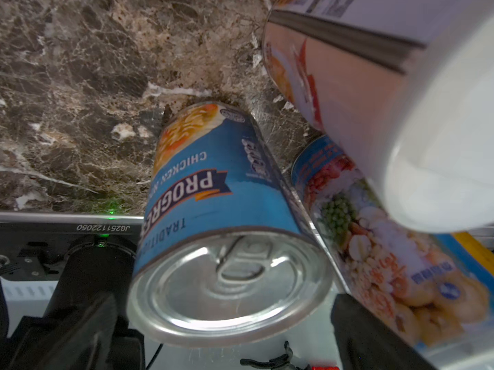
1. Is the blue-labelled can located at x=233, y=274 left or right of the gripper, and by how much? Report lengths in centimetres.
0.4 cm to the right, more or less.
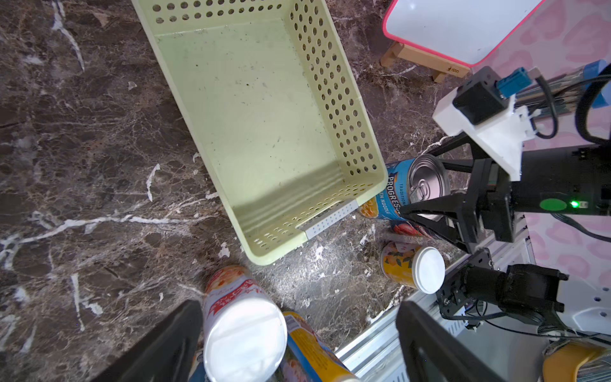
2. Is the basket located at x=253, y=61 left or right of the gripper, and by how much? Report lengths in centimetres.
6.5 cm to the left, more or less.
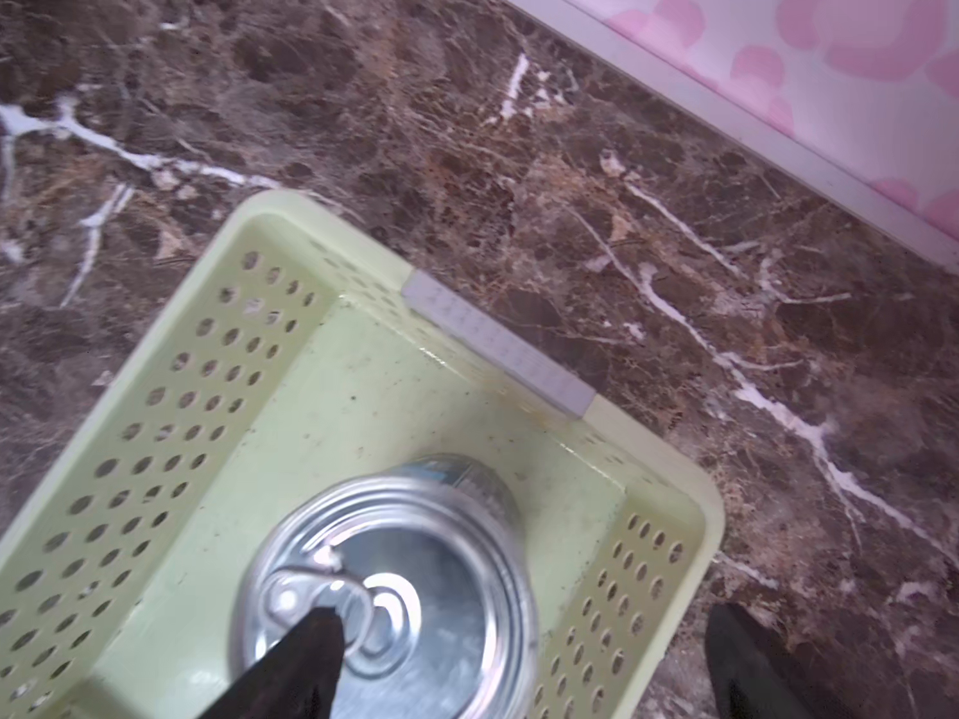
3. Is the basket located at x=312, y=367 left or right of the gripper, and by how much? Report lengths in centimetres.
11.4 cm to the left, more or less.
